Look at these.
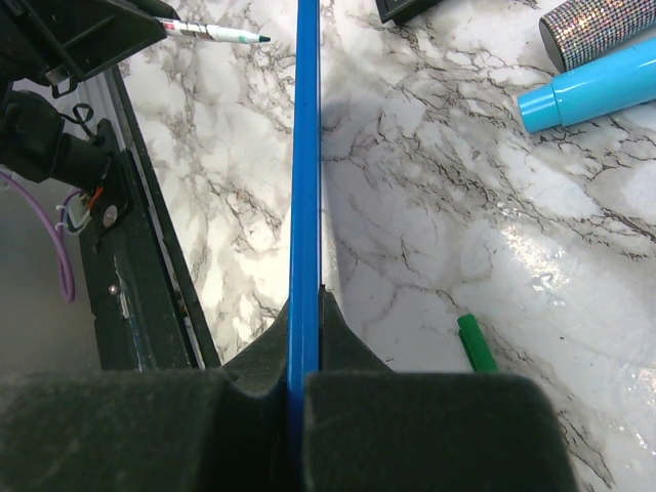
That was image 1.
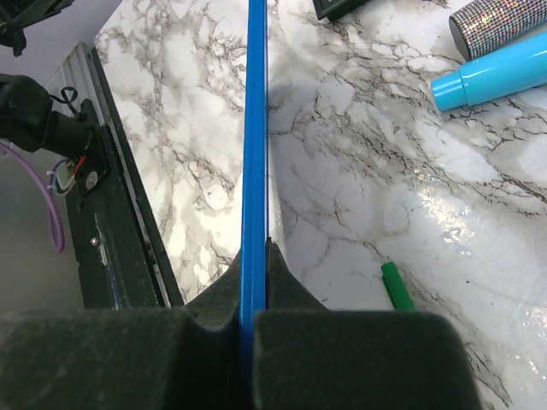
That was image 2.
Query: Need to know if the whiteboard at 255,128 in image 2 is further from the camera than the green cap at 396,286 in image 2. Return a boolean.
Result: False
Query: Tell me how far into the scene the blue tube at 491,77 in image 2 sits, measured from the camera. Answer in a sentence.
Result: It's 22.9 cm away.
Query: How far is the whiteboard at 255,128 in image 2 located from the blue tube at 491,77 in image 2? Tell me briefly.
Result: About 21.8 cm.
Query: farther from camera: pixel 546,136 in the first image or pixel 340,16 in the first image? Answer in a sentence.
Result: The farther one is pixel 340,16 in the first image.
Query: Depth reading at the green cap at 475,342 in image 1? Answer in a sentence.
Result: It's about 24.5 cm away.
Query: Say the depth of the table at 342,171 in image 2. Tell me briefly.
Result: 30.1 cm.
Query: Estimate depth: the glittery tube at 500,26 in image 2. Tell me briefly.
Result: Roughly 23.3 cm from the viewpoint.
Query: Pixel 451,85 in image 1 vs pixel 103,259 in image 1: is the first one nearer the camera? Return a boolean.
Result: True
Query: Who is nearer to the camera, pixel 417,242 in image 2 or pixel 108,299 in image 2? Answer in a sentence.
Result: Pixel 417,242 in image 2 is nearer.
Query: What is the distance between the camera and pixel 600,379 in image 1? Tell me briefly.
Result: 21.4 cm or so.
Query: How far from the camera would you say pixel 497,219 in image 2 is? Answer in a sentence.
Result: The camera is 22.9 cm from pixel 497,219 in image 2.
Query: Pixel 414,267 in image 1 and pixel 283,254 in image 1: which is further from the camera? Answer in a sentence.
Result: Pixel 283,254 in image 1 is the more distant one.
